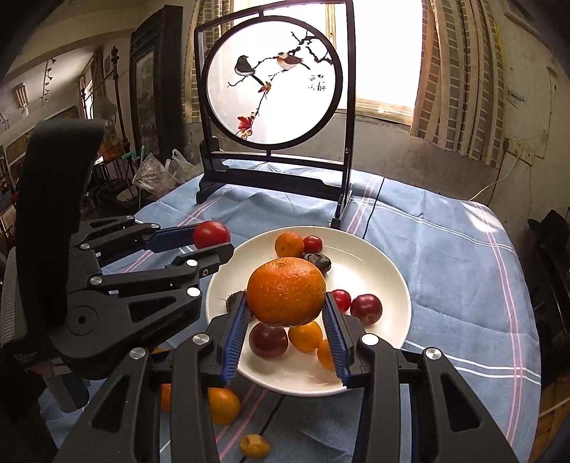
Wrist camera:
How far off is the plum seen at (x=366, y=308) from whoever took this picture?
0.232 m
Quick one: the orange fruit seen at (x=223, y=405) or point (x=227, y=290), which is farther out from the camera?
point (x=227, y=290)
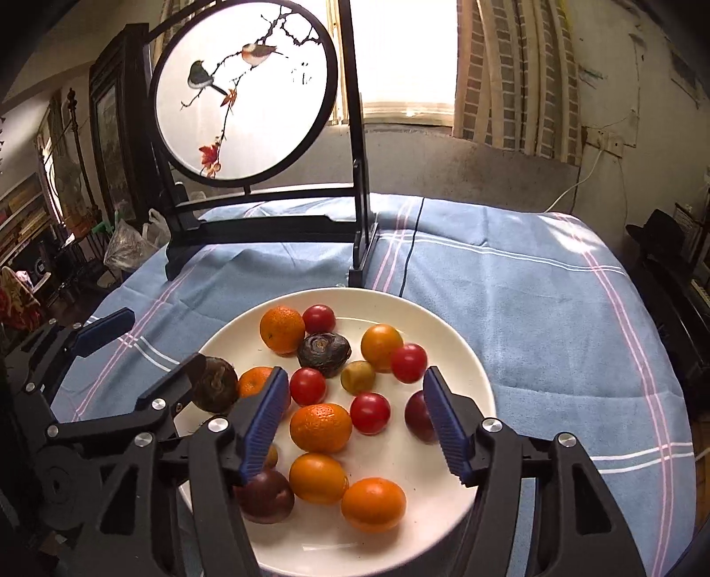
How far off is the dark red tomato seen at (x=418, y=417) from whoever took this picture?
0.170 m
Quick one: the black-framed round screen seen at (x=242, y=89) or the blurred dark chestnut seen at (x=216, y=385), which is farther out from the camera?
the black-framed round screen
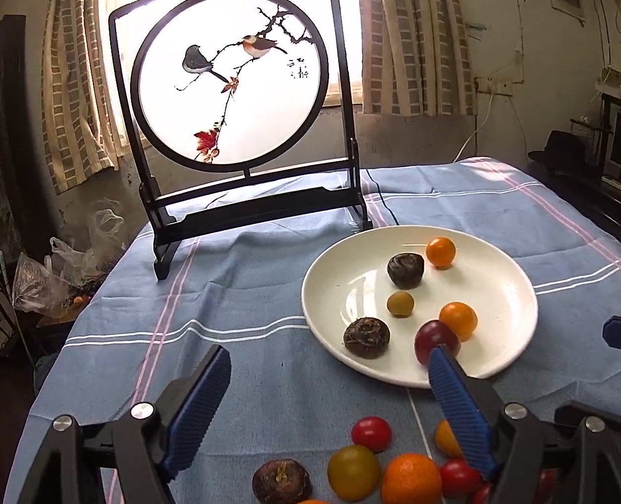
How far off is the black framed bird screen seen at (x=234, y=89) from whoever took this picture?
0.399 m
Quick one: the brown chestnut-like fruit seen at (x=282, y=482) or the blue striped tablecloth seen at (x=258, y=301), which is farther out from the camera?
the blue striped tablecloth
